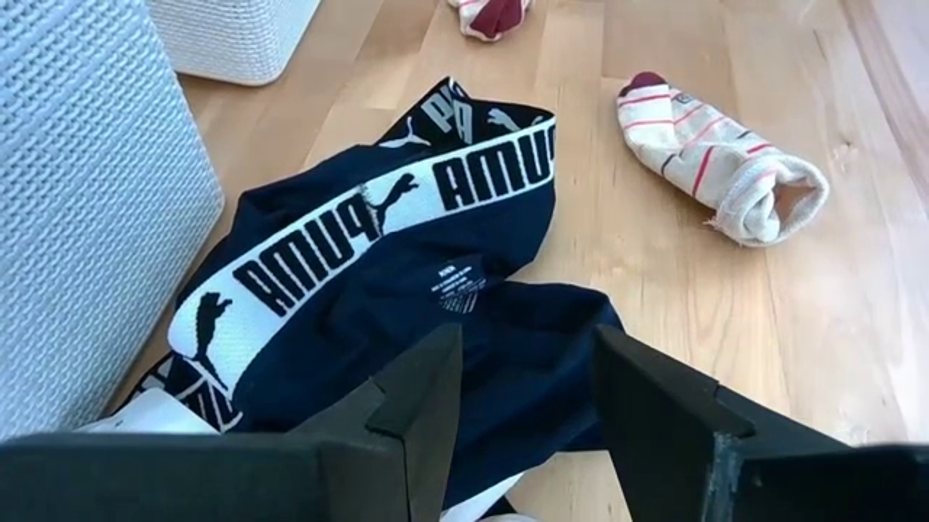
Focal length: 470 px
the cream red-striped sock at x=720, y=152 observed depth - 24.9 cm
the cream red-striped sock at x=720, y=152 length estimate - 12.6 cm
